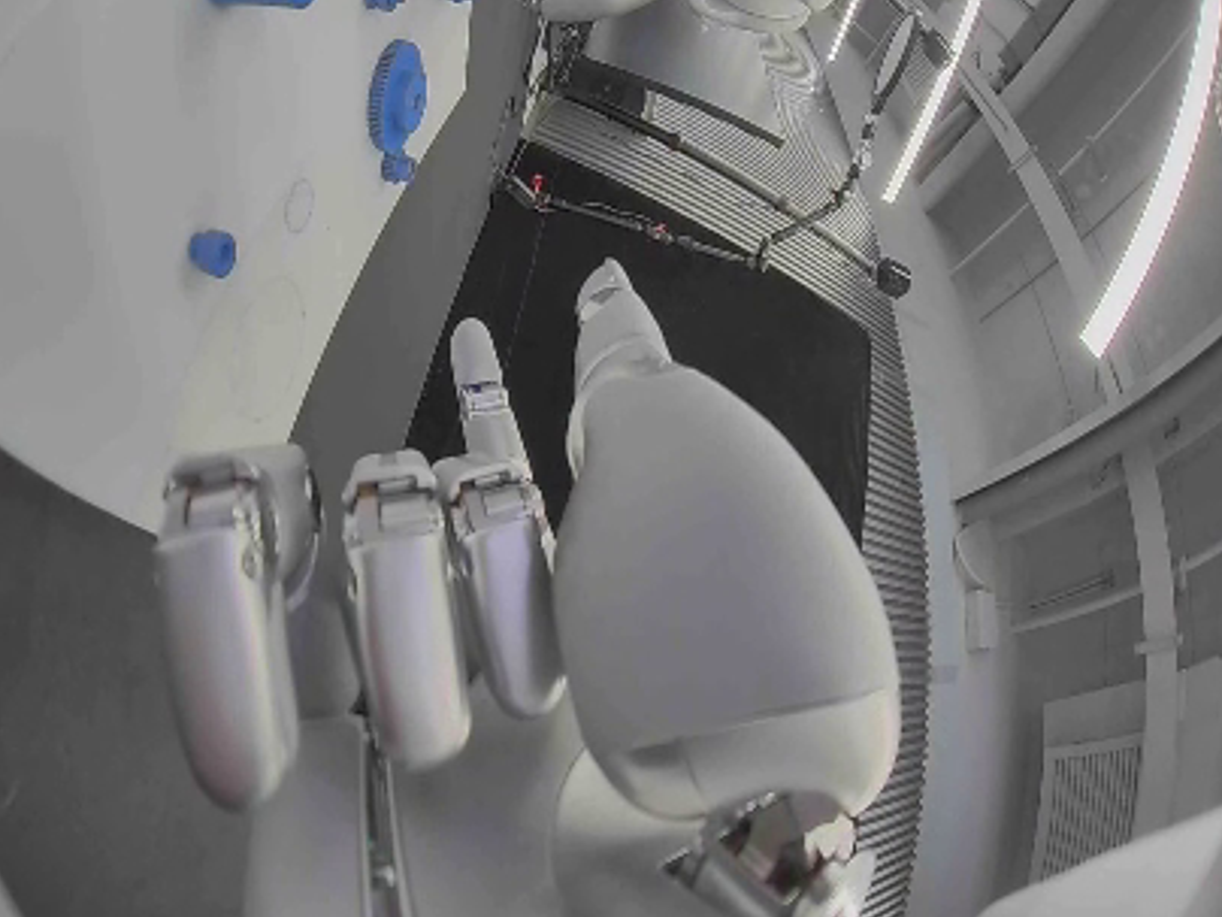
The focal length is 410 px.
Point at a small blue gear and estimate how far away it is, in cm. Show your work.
Position in the image: (397, 83)
Opposite edges: (397, 40), (397, 180)
Size in pixels = 180 - 40 = 140 px
True size ≈ 7.7 cm
Depth = focal length × true size / size in pixels = 410 × 7.7 / 140 = 22.6 cm
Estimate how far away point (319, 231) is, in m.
0.20
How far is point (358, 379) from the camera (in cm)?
32.1
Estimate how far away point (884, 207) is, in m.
2.17
